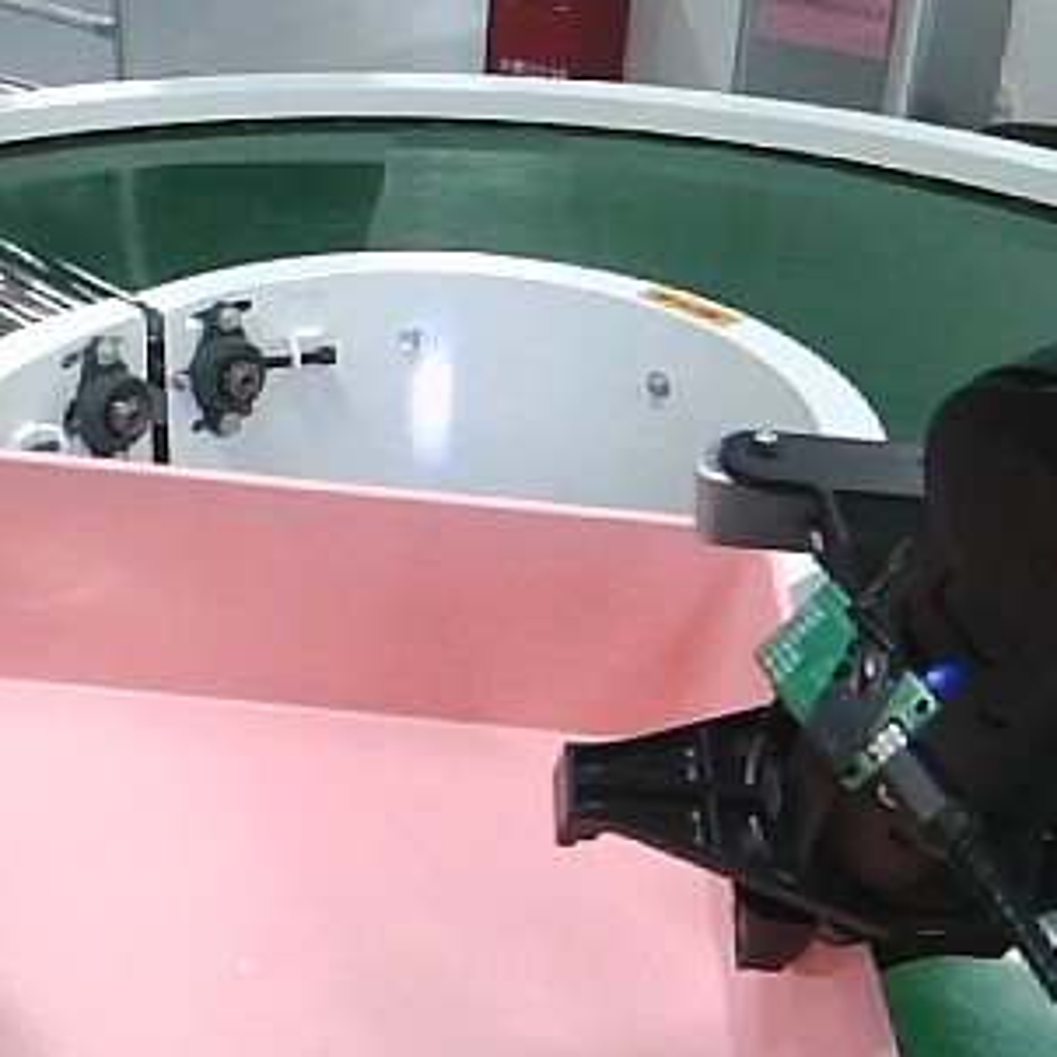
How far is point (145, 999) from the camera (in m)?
0.537
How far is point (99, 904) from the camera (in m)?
0.564
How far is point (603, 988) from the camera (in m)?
0.553
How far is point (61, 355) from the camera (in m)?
1.214
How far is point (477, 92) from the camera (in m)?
1.817
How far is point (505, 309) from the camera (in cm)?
133.9
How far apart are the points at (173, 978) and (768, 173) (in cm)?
138.4
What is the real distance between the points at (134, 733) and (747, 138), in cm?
128.4
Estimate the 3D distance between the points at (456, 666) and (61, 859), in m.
0.157
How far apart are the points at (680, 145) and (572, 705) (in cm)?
123.9
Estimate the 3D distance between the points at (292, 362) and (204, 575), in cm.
74.3
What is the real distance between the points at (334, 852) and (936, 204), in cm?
127.7
